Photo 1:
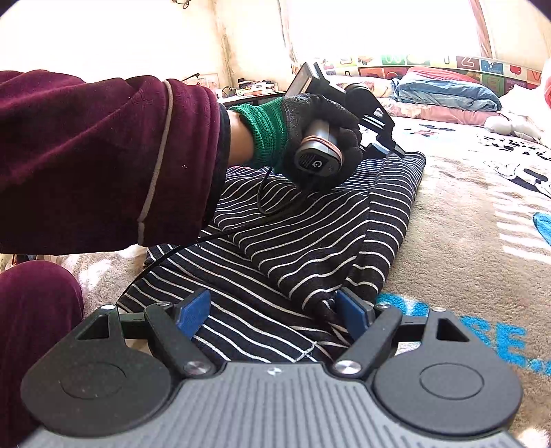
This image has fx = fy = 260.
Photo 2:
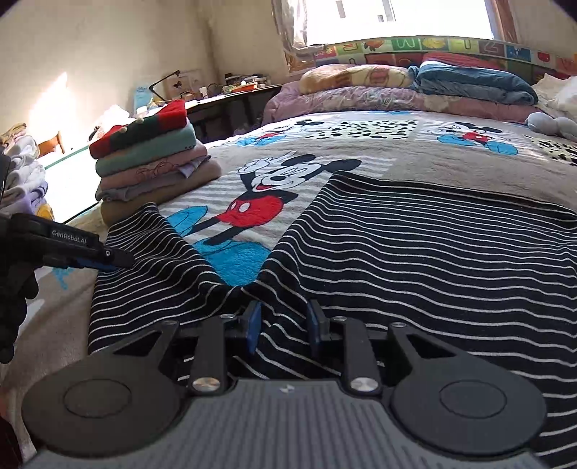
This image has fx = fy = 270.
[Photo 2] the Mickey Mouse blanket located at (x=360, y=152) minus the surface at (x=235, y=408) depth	38.7 cm
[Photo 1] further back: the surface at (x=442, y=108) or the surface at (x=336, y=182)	the surface at (x=442, y=108)
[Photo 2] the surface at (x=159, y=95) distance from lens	149.7 cm
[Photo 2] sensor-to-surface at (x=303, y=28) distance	128.2 cm
